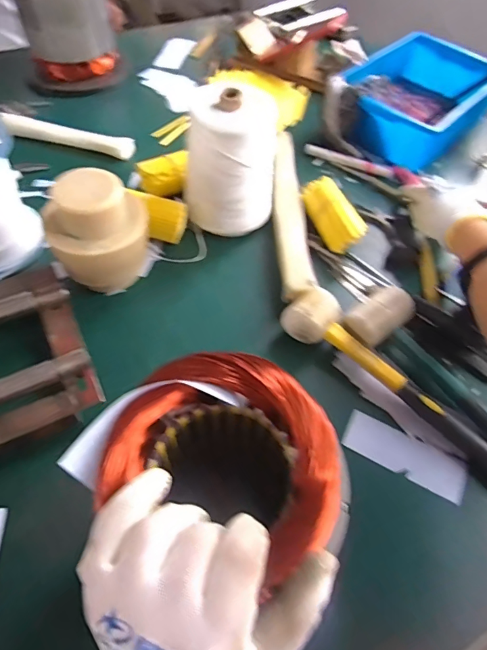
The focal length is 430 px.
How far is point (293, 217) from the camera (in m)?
0.587
